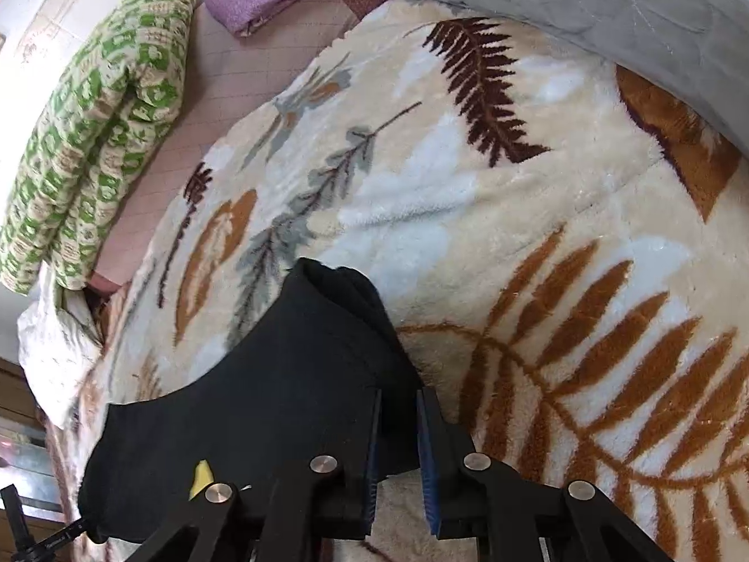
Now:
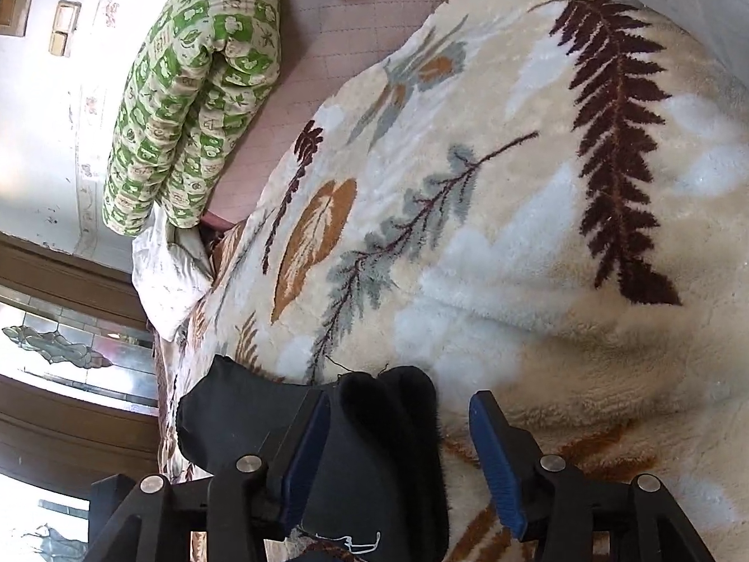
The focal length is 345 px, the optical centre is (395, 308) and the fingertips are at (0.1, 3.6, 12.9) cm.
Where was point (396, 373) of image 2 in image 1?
[340, 271]
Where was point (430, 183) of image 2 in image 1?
[332, 159]
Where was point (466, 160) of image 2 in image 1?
[363, 135]
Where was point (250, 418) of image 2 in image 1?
[161, 452]
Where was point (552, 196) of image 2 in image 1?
[441, 132]
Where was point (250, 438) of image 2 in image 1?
[167, 472]
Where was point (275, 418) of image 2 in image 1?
[190, 430]
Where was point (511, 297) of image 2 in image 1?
[426, 192]
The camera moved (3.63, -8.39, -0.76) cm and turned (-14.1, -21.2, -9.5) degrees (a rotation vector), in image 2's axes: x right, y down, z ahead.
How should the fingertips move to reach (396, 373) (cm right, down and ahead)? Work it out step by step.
Match in image 1: (340, 271)
Lens distortion: small
Corrected for the turn = (340, 271) rotated by (14.1, 21.2, 9.5) degrees = (485, 181)
Disparity in y = 181 - 373 = -192 px
Pixels from centre = 181 - 308 = -127 px
Depth = (focal length · move down - pixels from centre · move ahead) / disparity = (345 · (-8.39) - (-127) · (-0.76)) / (-192) = (-2894.55 - 96.52) / (-192) = -2991.07 / (-192) = 15.6 cm
Right of the camera = (x - centre x) · depth / focal length = (396 - 395) · 15.6 / 345 = 0.0 cm
Down from the camera = (y - centre y) · depth / focal length = (373 - 308) · 15.6 / 345 = 2.9 cm
Offset = (right, down, depth) - fingertips = (0.0, 2.9, 15.6) - (0.1, 3.6, 12.9) = (-0.1, -0.7, 2.7) cm
Is that point where the fingertips would close? no
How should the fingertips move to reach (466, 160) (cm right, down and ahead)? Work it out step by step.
Match in image 1: (363, 135)
Lens distortion: too large to triangulate
Depth ≈ 18.5 cm
Right of the camera ≈ 4.1 cm
Down from the camera ≈ -8.6 cm
Offset = (right, down, depth) - fingertips = (4.1, -8.6, 18.5) - (0.1, 3.6, 12.9) = (4.0, -12.2, 5.6) cm
Is that point where the fingertips would close? no
